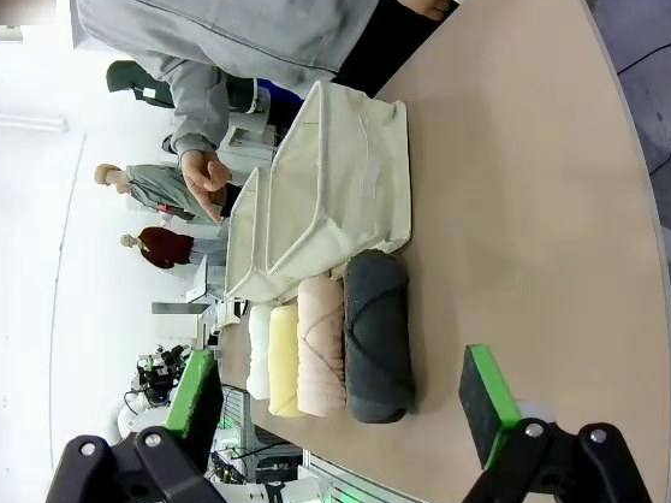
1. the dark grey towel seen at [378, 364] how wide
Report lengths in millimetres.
Looks like 75 mm.
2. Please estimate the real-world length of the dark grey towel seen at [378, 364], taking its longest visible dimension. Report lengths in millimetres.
208 mm, roughly.
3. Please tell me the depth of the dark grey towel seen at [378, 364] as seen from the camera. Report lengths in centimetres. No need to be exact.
It's about 49 cm away.
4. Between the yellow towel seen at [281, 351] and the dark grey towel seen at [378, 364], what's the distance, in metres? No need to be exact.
About 0.35 m.
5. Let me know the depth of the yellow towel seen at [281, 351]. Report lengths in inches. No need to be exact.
Roughly 31 in.
